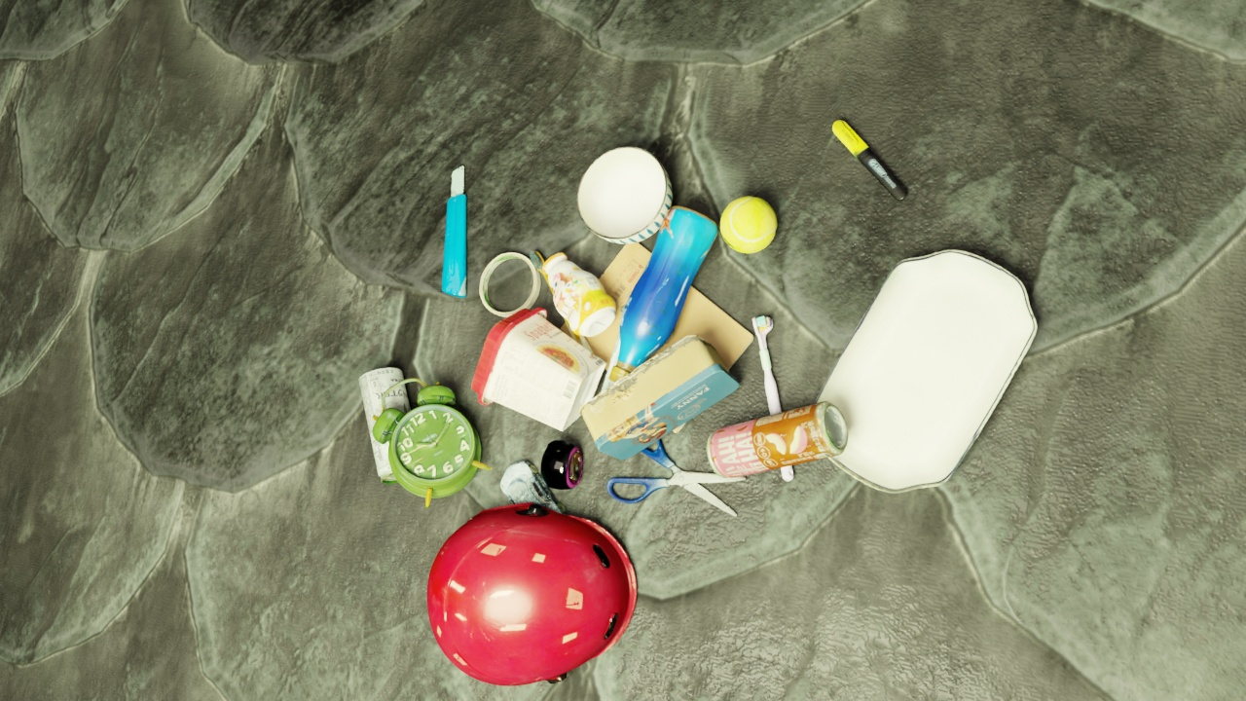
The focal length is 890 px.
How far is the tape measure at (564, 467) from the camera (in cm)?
107.4
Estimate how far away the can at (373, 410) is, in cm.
117.8
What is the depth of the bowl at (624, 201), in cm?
109.4
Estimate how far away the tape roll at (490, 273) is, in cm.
117.0
